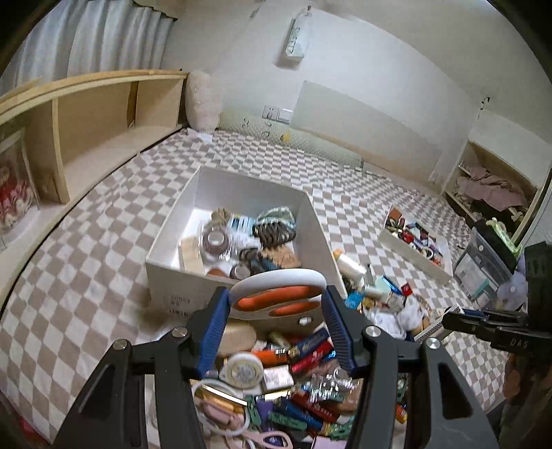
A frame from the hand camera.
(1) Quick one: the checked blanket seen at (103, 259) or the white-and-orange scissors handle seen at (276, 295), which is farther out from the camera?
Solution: The checked blanket
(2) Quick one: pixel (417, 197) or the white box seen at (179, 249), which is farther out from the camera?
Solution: Pixel (417, 197)
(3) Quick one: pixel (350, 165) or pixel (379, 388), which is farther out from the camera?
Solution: Pixel (350, 165)
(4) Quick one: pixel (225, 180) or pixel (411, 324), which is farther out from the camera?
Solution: Pixel (225, 180)
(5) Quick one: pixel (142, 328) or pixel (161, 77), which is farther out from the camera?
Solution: Pixel (161, 77)
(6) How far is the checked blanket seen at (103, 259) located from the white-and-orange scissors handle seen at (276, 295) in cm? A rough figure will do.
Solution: 36 centimetres
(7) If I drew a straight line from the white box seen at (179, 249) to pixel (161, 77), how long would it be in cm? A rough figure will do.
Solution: 65 centimetres
